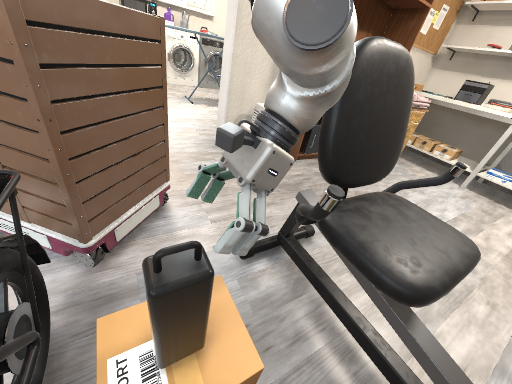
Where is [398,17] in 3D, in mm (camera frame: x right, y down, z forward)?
(1362, -1668, 2074)

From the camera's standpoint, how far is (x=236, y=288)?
894mm

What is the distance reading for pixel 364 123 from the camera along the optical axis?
57.2 cm

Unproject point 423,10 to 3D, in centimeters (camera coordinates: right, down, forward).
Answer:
(147.3, -159.6, 190.8)

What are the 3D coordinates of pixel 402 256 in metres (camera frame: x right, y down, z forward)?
(0.331, 0.146, 0.490)

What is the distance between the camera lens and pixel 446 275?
0.473 metres

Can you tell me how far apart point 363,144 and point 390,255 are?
29.4 centimetres

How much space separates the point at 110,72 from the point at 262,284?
0.930 metres

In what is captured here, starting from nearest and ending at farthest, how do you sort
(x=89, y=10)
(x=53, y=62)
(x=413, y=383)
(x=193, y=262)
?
1. (x=193, y=262)
2. (x=53, y=62)
3. (x=89, y=10)
4. (x=413, y=383)

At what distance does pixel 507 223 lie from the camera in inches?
73.47

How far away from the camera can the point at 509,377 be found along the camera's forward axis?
0.804 metres

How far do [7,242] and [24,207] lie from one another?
0.294m

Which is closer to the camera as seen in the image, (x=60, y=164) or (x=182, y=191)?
(x=60, y=164)

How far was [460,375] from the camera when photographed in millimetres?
547

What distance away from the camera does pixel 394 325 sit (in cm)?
62.5

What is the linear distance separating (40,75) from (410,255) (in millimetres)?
931

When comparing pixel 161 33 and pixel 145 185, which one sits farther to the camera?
pixel 145 185

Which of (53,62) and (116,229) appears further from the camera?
(116,229)

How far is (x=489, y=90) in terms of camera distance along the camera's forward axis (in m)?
2.360

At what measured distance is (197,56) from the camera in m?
3.963

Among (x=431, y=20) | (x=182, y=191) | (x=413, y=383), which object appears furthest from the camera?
(x=431, y=20)

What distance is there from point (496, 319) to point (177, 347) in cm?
143.6

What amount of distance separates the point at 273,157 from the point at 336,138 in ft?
1.141
